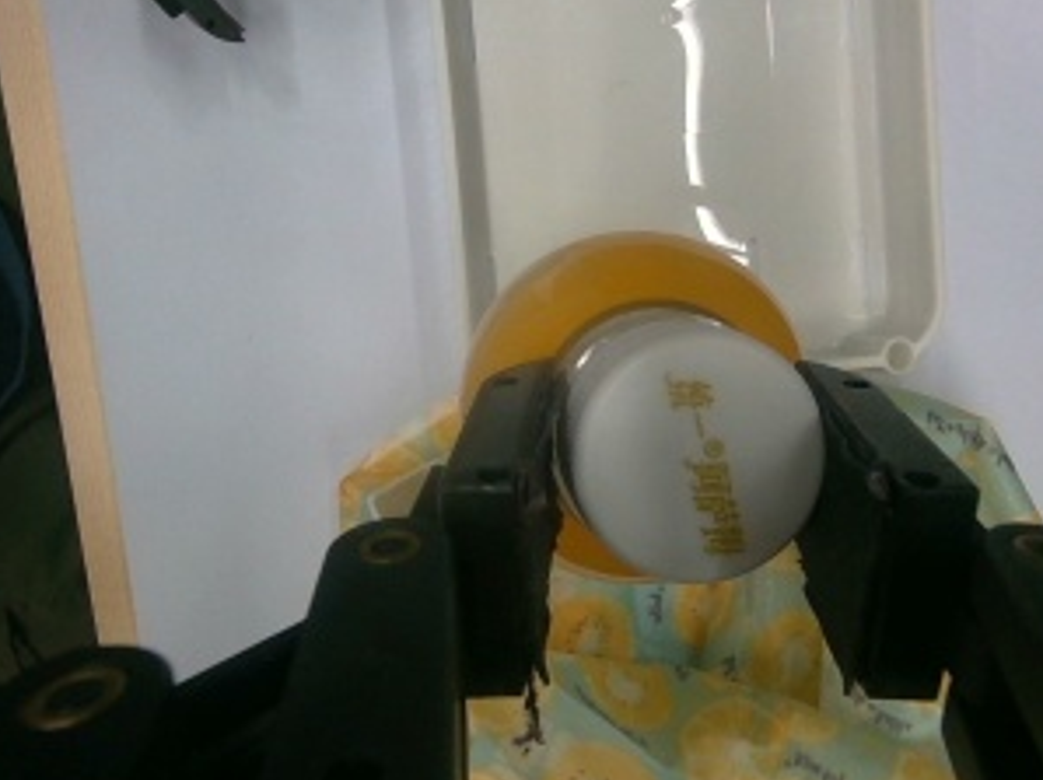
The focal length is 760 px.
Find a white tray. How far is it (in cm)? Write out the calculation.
Location: (698, 103)
Opposite edges: (460, 171), (936, 171)
Span in the image = 936 - 460 = 476 px
Real span: about 20.1 cm
Depth = focal length * real span / span in the image = 760 * 20.1 / 476 = 32.1 cm
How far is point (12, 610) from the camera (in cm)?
37.1
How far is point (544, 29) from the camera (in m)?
0.321
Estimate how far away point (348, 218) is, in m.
0.315
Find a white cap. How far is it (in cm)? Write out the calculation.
Location: (694, 442)
Opposite edges: (691, 316), (691, 578)
Span in the image = 578 - 316 = 262 px
Real span: about 3.1 cm
Depth = focal length * real span / span in the image = 760 * 3.1 / 262 = 9.0 cm
